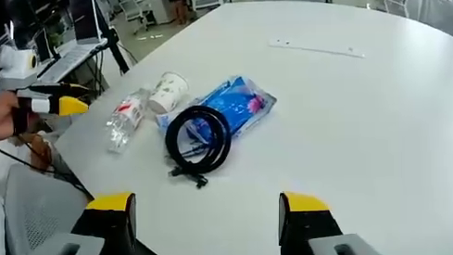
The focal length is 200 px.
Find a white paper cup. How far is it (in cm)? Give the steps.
Location: (170, 89)
Edge pixels: (155, 112), (179, 76)
Size in the image = √((179 - 155)² + (112 - 76)²) = 43 px
True size ≈ 9.3 cm
Depth = focal length · true size / size in the image = 200 · 9.3 / 43 = 43.3 cm
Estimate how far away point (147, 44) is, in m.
3.411
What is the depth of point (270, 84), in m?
0.410
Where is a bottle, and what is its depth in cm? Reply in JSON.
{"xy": [125, 118], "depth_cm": 38.5}
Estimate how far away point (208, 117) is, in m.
0.308
